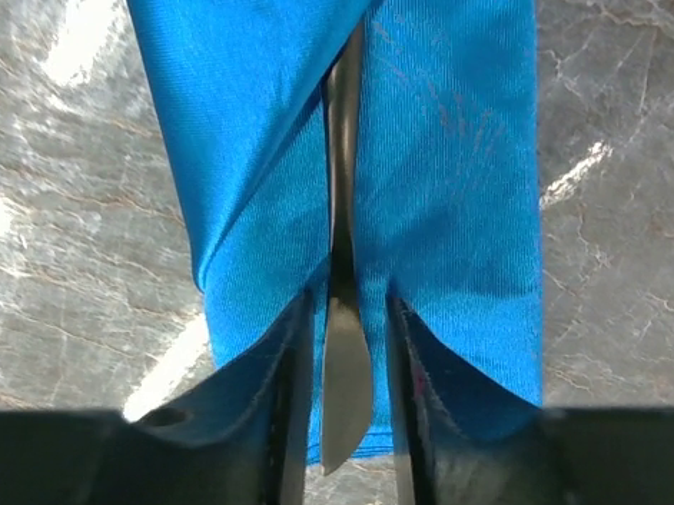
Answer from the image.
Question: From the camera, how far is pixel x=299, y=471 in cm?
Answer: 11.8

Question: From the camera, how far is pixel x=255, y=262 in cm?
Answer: 14.9

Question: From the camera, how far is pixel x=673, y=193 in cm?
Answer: 14.7

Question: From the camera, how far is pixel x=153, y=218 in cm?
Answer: 15.3

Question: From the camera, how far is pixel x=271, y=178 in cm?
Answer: 13.9

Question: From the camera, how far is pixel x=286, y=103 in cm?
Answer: 12.6

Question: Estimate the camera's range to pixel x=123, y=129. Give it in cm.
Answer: 14.0

